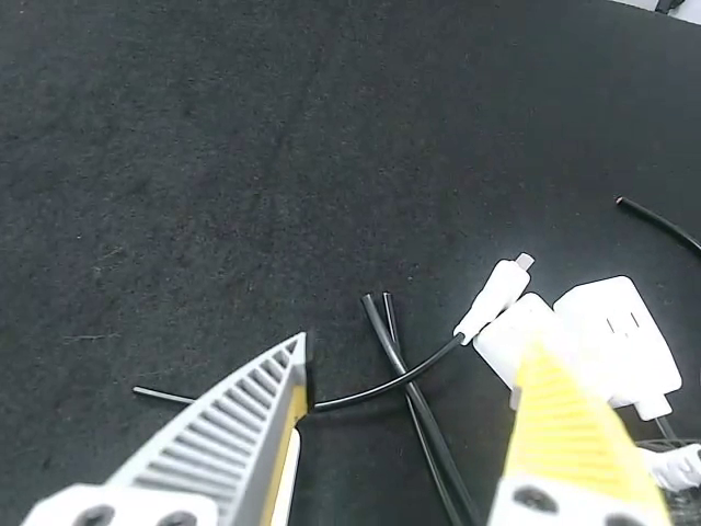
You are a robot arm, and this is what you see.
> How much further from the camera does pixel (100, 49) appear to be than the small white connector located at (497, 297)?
around 2.5 in
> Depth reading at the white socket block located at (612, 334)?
around 7.9 in
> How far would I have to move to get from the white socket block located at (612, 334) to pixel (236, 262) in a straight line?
around 6.2 in
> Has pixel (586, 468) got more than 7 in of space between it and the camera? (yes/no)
no
